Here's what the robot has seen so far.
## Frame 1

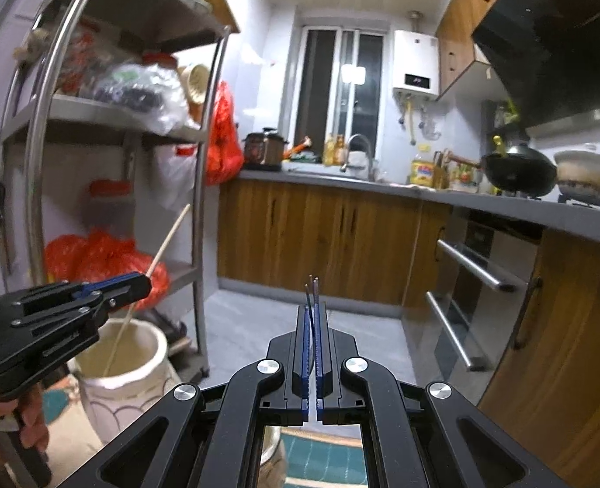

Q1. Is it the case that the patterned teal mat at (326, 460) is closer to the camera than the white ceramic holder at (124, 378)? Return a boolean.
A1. False

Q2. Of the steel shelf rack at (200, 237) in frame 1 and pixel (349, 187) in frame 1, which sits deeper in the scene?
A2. pixel (349, 187) in frame 1

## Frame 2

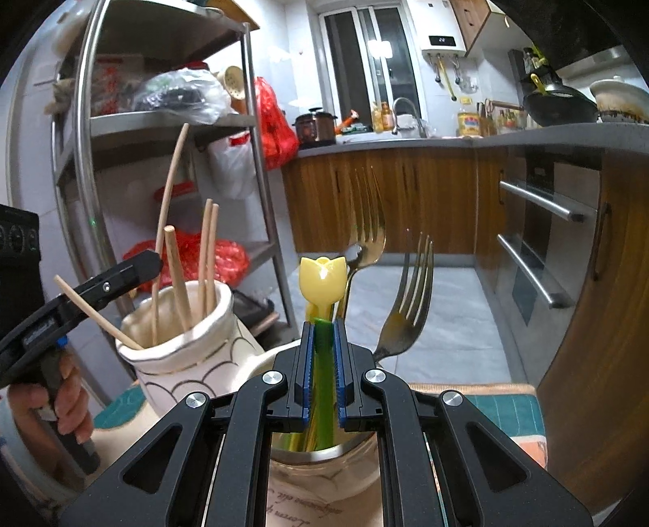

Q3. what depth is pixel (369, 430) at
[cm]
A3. 6.8

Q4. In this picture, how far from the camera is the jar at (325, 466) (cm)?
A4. 8.2

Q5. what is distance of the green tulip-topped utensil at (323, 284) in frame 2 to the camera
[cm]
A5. 13.3

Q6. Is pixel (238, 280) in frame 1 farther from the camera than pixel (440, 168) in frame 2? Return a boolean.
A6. True

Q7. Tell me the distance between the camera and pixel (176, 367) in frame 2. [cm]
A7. 10.1

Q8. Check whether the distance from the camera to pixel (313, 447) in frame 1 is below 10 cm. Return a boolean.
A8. False

